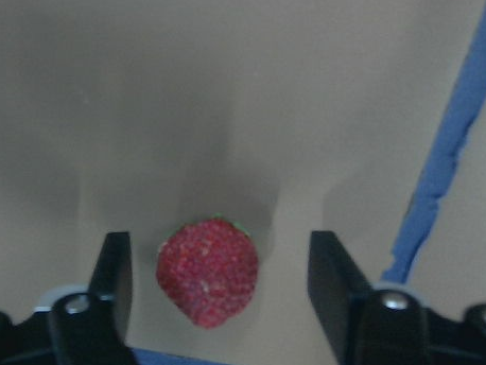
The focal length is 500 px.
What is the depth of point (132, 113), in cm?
15.3
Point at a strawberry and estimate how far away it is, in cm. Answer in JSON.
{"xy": [208, 262], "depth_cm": 15.5}
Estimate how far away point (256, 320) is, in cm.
18.3
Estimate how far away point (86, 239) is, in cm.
17.3
